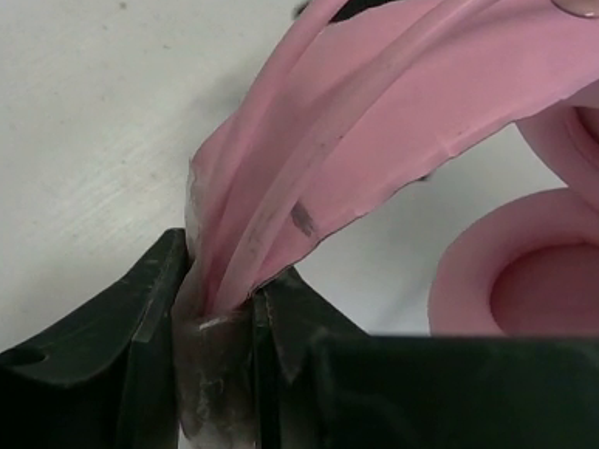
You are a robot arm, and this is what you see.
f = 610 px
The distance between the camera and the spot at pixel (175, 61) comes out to 458 mm.
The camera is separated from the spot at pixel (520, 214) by 244 mm.
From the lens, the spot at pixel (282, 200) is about 108 mm away.
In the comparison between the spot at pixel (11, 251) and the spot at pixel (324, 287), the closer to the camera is the spot at pixel (11, 251).
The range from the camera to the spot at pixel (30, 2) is 415 mm.
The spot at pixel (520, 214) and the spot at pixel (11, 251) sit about 318 mm from each other.
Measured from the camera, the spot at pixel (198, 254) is 118 mm away.
